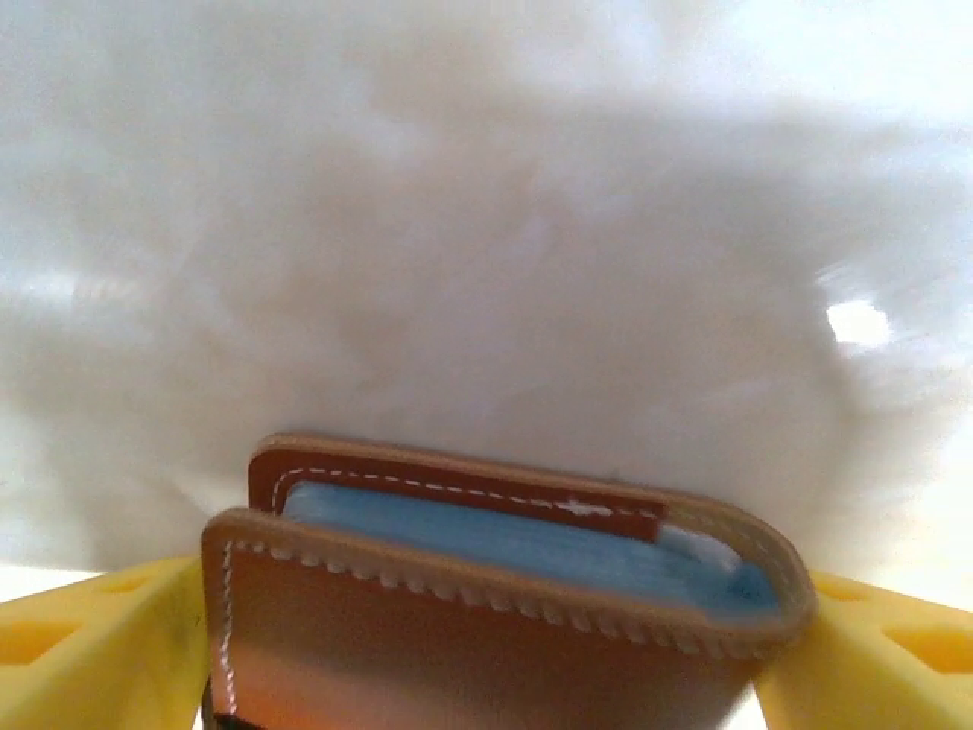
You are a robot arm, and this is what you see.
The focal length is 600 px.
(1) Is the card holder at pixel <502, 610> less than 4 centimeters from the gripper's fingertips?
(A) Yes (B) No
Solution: (A) Yes
